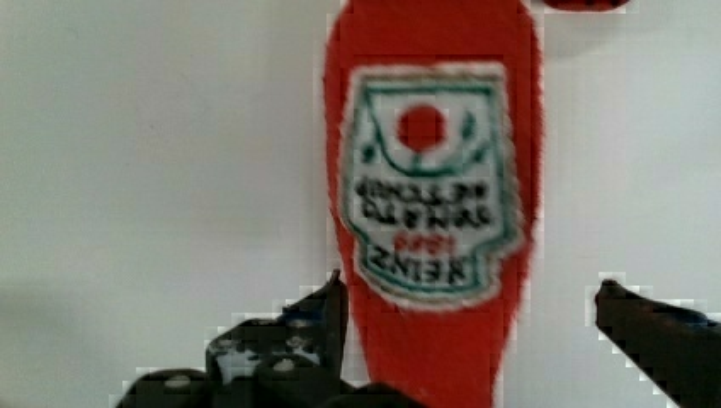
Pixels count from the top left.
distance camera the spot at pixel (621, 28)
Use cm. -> around 20.2 centimetres
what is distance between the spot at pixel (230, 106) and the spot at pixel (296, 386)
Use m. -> around 0.137 metres
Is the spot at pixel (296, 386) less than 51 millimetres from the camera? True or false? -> false
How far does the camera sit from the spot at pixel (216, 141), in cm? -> around 20.3 centimetres
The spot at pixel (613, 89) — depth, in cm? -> around 20.1 centimetres
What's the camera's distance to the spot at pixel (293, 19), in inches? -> around 8.1 inches
